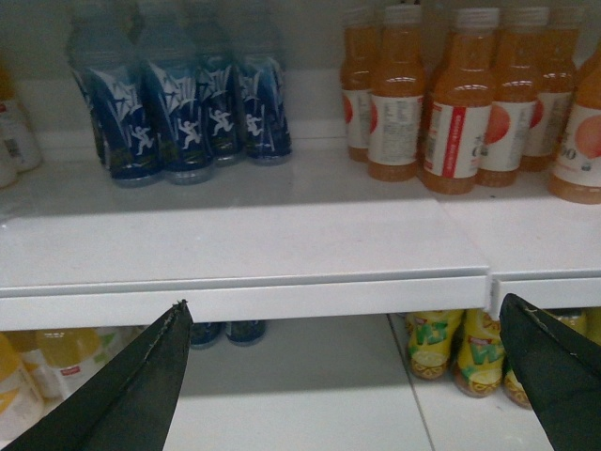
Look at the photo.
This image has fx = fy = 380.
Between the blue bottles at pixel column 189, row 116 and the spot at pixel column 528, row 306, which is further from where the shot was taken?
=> the blue bottles at pixel column 189, row 116
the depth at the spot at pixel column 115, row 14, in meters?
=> 0.417 m
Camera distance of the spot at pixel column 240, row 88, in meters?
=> 0.502 m
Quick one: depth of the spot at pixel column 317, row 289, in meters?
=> 0.313 m
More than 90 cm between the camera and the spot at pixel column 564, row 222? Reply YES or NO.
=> NO
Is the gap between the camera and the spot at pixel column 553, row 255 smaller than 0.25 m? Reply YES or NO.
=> NO
